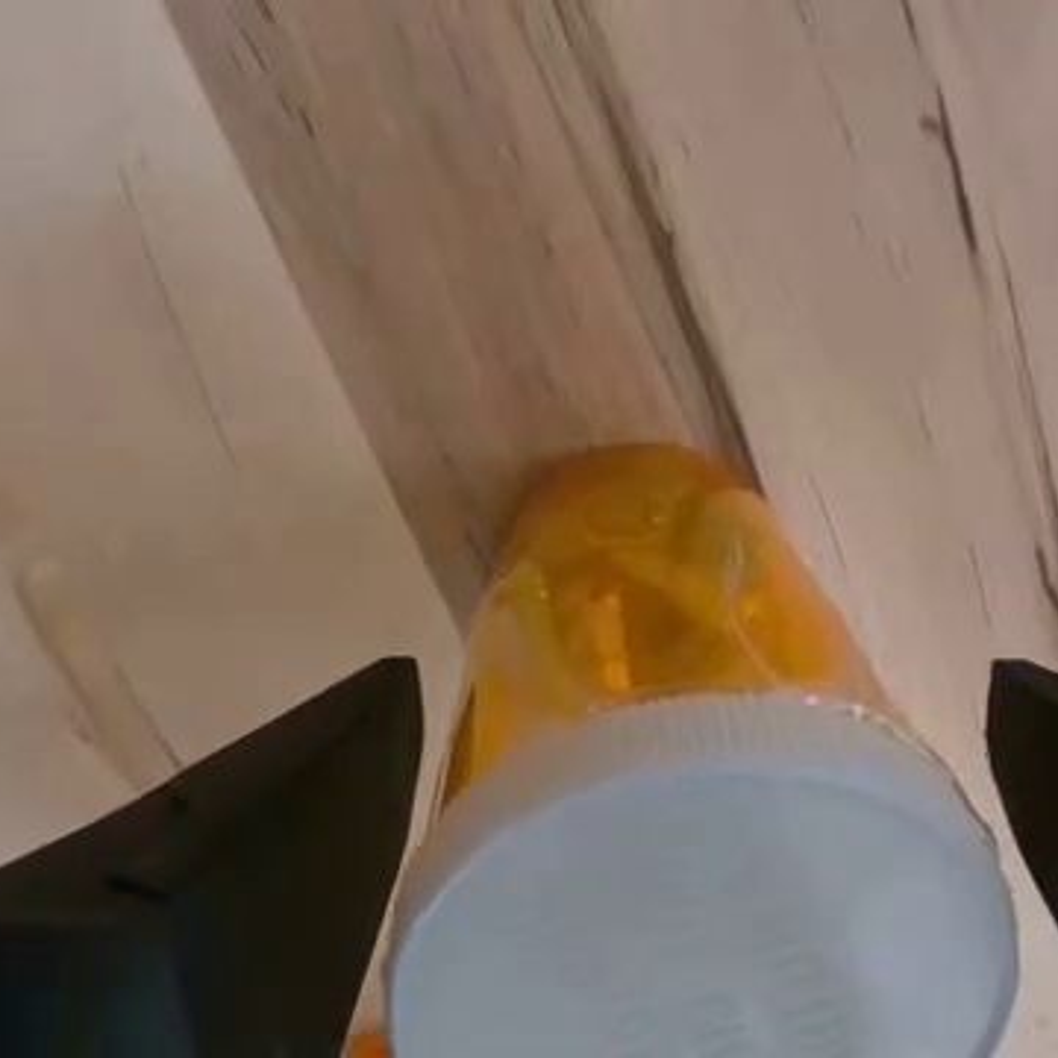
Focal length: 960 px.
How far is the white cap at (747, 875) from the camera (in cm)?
6.5
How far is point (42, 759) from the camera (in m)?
0.131
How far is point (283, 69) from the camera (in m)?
0.098
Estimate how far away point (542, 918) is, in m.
0.063
